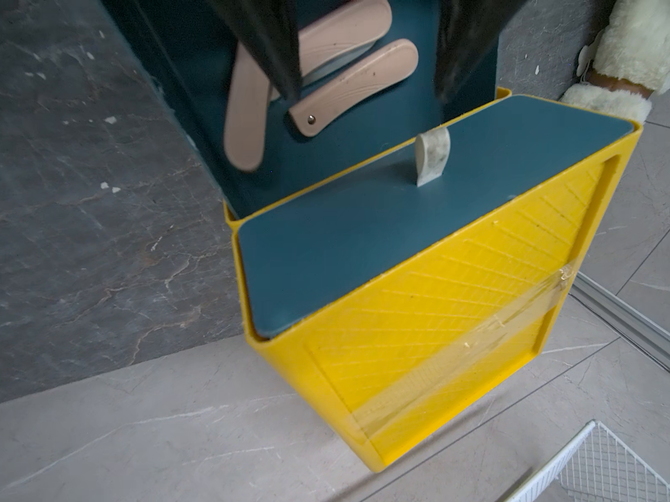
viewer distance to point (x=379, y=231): 11.1 cm
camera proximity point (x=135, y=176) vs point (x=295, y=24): point (x=295, y=24)
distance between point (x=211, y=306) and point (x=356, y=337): 29.6 cm
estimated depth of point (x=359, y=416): 15.1 cm
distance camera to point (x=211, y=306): 36.1 cm
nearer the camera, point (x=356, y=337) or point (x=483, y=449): point (x=356, y=337)
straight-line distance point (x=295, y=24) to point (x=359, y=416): 16.2 cm
